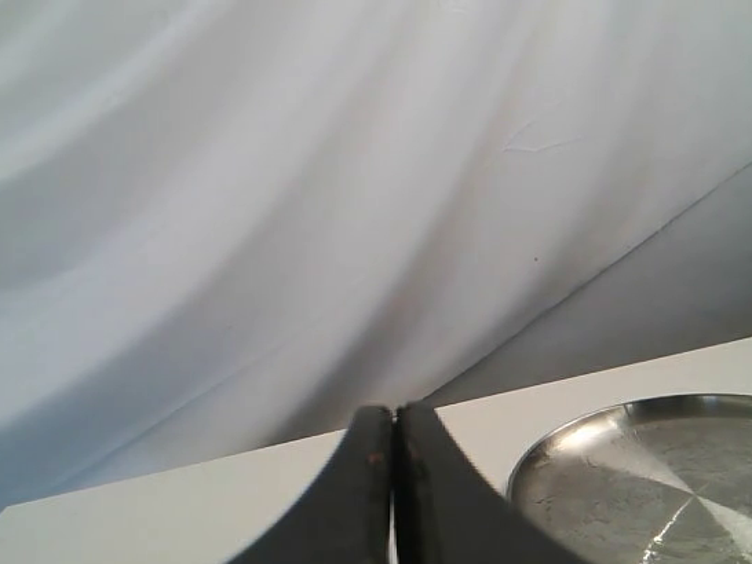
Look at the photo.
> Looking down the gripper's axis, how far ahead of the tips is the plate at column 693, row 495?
around 19.3 cm
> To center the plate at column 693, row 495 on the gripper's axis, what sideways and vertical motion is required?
right by 15.6 cm and down by 14.6 cm
